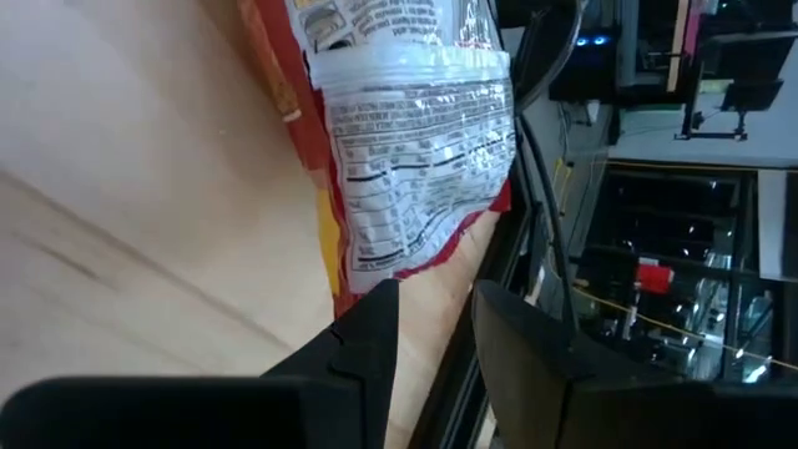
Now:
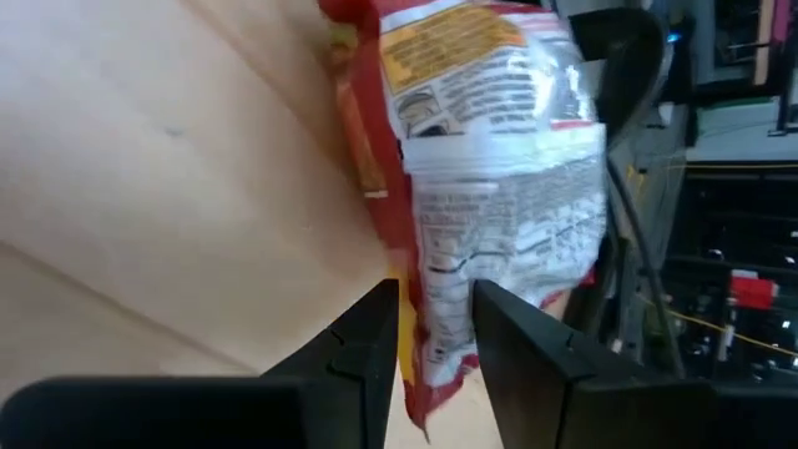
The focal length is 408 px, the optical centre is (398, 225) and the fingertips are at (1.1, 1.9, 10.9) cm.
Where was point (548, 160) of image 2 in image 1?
[452, 75]
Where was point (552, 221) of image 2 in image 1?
[464, 138]
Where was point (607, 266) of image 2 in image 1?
[522, 223]
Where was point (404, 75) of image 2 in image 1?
out of view
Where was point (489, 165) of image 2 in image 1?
[393, 73]
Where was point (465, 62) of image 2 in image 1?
out of view
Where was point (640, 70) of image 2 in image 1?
[554, 37]
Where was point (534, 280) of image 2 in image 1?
[451, 196]
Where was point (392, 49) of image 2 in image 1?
out of view
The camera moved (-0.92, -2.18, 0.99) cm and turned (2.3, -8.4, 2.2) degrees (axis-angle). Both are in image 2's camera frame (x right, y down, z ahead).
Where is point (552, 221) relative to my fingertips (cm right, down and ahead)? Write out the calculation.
Match in image 1: (464, 138)
Lens distortion: small
Without the rotation = (464, 138) rotated by (-2.3, 8.4, -2.2) degrees = (523, 149)
Disparity in y = 149 - 221 = -72 px
Pixels from centre = 149 - 225 = -76 px
Depth = (focal length * move down - pixels from centre * move ahead) / disparity = (408 * (-2.18) - (-76) * 0.99) / (-72) = (-889.44 - (-75.24)) / (-72) = -814.2 / (-72) = 11.3 cm
Right of the camera = (x - centre x) * depth / focal length = (552 - 398) * 11.3 / 408 = 4.3 cm
Down from the camera = (y - centre y) * depth / focal length = (221 - 225) * 11.3 / 408 = -0.1 cm
From the fingertips = (right, down, depth) - fingertips = (4.3, -0.1, 11.3) - (1.1, 1.9, 10.9) = (3.2, -2.0, 0.4) cm
Would the fingertips close on that exact spot? maybe
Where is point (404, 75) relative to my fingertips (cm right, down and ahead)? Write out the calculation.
Match in image 1: out of view, so can't triangulate
Depth ≈ 9.3 cm
Right of the camera = (x - centre x) * depth / focal length = (404 - 398) * 9.3 / 408 = 0.1 cm
Down from the camera = (y - centre y) * depth / focal length = (75 - 225) * 9.3 / 408 = -3.4 cm
From the fingertips = (right, down, depth) - fingertips = (0.1, -3.4, 9.3) - (1.1, 1.9, 10.9) = (-1.0, -5.3, -1.6) cm
Would the fingertips close on that exact spot? no
